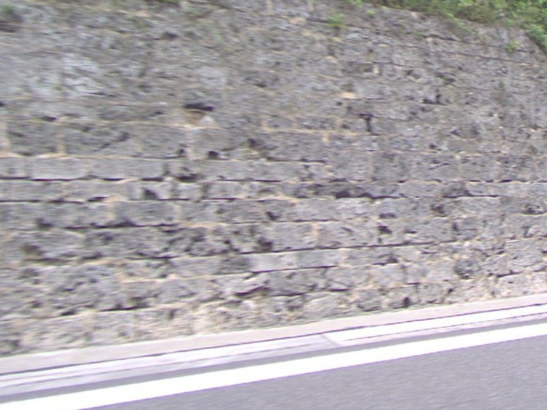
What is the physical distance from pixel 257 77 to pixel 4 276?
270 cm

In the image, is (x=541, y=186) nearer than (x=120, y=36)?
No

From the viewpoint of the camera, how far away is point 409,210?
676 centimetres

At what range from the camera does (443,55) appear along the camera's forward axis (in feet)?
24.0

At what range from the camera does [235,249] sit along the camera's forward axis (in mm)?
5993

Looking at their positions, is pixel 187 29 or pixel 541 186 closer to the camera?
pixel 187 29

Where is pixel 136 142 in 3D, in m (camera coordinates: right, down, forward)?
(-1.14, -0.52, 5.86)

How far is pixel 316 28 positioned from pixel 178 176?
6.90 feet

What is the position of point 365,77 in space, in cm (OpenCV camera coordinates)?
(97, -129, 685)

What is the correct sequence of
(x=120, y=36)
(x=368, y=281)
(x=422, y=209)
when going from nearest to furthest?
(x=120, y=36), (x=368, y=281), (x=422, y=209)

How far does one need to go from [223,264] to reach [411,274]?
76.1 inches

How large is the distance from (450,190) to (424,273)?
1.00 m

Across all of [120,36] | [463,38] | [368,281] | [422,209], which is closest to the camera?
[120,36]

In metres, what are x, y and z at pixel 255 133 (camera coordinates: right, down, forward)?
(-0.16, -0.65, 6.27)

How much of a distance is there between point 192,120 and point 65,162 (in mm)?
1125

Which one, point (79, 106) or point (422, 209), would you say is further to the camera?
point (422, 209)

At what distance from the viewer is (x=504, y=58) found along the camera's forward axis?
7.73 metres

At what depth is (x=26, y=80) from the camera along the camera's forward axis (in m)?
5.59

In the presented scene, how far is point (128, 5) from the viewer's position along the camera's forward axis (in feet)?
19.6

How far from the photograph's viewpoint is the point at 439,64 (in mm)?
7312

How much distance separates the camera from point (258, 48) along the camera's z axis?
21.2ft

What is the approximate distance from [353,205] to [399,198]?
55 centimetres

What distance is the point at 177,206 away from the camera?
5.86 m
